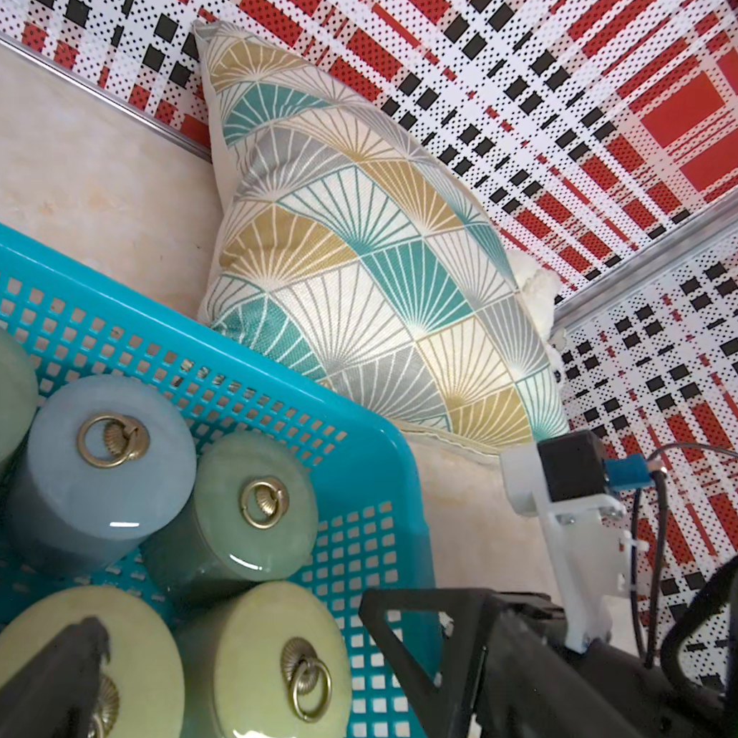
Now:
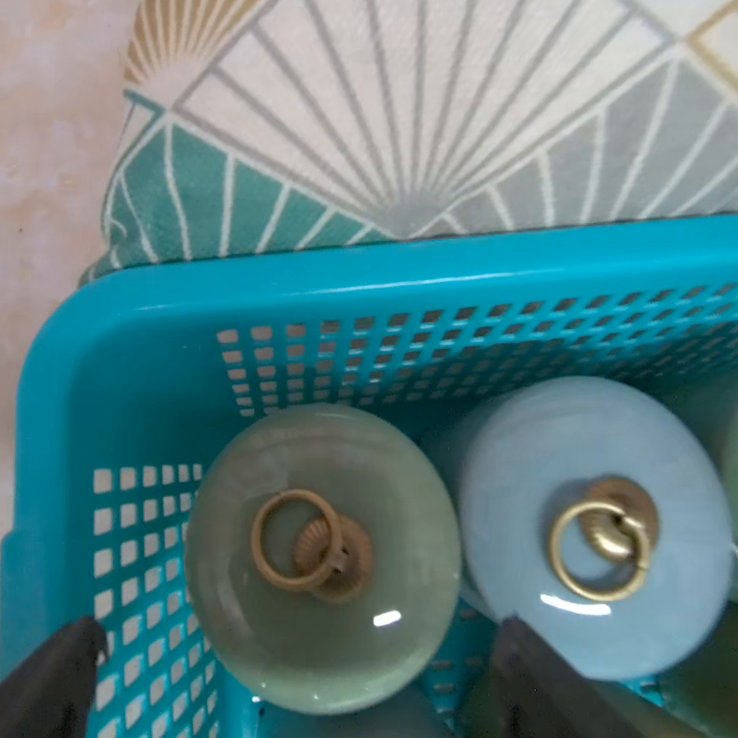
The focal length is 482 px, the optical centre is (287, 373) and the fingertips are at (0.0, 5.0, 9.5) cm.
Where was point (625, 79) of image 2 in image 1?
[400, 346]
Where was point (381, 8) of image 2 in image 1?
[342, 294]
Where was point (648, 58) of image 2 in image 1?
[405, 343]
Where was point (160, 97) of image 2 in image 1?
[263, 286]
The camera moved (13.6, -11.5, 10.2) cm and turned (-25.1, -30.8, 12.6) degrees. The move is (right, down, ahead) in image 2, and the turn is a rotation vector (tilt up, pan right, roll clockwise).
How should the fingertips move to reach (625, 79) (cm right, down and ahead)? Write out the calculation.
Match in image 1: (400, 346)
Lens distortion: small
Without the rotation = (400, 346) rotated by (25.1, 30.8, -12.6) degrees = (769, -34)
Disparity in x = 769 - 625 = 144 px
Pixels from centre = 769 - 287 = 482 px
Depth = (focal length × move right - pixels from centre × move ahead) / disparity = (482 × 13.6 - 482 × 10.2) / 144 = (6555.2 - 4916.4) / 144 = 1638.8 / 144 = 11.4 cm
Right of the camera ≈ 8.0 cm
Down from the camera ≈ -6.5 cm
Offset = (right, down, depth) - fingertips = (8.0, -6.5, 11.4) - (0.0, 5.0, 9.5) = (8.0, -11.5, 1.9) cm
Between the fingers? no
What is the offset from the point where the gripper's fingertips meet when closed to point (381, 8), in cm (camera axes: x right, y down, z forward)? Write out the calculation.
Match in image 1: (342, 294)
Lens distortion: small
Without the rotation = (342, 294) rotated by (25.1, 30.8, -12.6) degrees = (649, -79)
Disparity in x = 649 - 381 = 268 px
Pixels from centre = 649 - 287 = 362 px
Depth = (focal length × move right - pixels from centre × move ahead) / disparity = (482 × 13.6 - 362 × 10.2) / 268 = (6555.2 - 3692.4) / 268 = 2862.8 / 268 = 10.7 cm
Right of the camera ≈ 2.1 cm
Down from the camera ≈ -7.6 cm
Offset = (right, down, depth) - fingertips = (2.1, -7.6, 10.7) - (0.0, 5.0, 9.5) = (2.1, -12.6, 1.2) cm
Between the fingers? no
